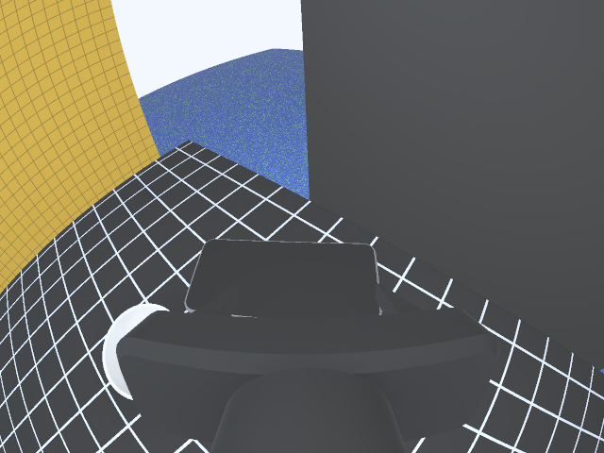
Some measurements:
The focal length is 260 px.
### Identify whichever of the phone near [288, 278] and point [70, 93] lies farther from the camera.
point [70, 93]

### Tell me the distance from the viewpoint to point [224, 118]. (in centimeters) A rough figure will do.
237

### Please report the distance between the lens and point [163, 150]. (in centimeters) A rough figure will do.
205

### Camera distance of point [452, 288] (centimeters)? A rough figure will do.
19

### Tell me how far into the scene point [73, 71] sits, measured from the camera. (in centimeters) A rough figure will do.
31

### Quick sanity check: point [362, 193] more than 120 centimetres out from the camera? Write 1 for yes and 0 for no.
0

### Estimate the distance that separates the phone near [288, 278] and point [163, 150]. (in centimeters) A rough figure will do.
233

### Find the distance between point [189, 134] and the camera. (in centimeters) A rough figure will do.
220

